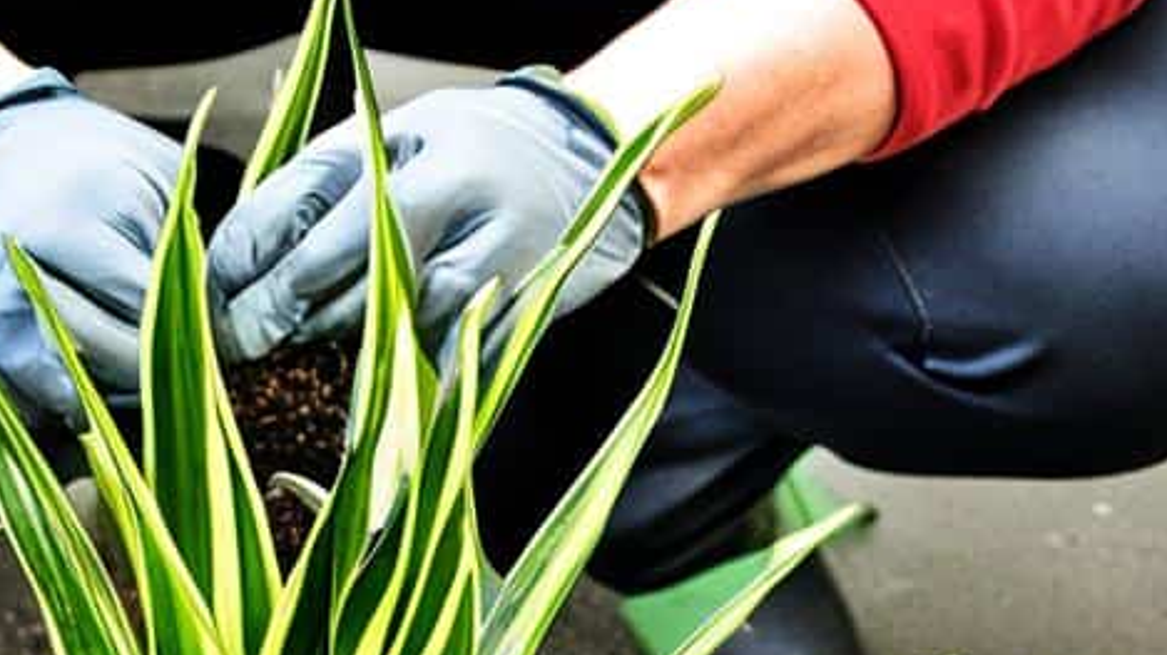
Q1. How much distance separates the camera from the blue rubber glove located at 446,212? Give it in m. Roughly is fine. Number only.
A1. 1.3

